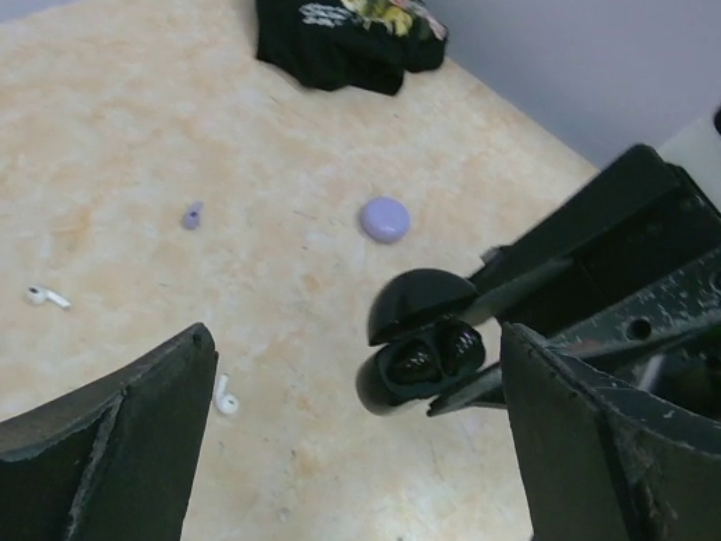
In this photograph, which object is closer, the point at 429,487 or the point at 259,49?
the point at 429,487

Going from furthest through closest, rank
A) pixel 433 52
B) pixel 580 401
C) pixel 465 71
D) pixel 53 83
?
1. pixel 465 71
2. pixel 433 52
3. pixel 53 83
4. pixel 580 401

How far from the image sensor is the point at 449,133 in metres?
0.667

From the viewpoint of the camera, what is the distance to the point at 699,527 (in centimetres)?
6.1

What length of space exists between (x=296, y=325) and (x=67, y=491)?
395mm

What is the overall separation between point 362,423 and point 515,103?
510 millimetres

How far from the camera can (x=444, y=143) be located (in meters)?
0.653

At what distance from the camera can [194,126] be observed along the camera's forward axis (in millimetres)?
553

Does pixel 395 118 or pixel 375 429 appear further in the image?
pixel 395 118

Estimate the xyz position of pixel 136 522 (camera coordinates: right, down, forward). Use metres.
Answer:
(-0.041, 0.046, 0.097)

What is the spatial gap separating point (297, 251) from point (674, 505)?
45.6cm

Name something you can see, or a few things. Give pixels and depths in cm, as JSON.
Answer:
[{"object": "lavender round case", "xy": [386, 221], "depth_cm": 53.5}]

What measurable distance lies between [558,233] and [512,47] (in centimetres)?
62.7

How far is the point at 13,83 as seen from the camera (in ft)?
1.682

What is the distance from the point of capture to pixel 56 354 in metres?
0.397

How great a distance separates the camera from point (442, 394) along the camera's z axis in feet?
0.614

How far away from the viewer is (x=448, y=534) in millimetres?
414

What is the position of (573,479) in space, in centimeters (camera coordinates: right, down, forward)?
(3.8, 3.8, 9.7)
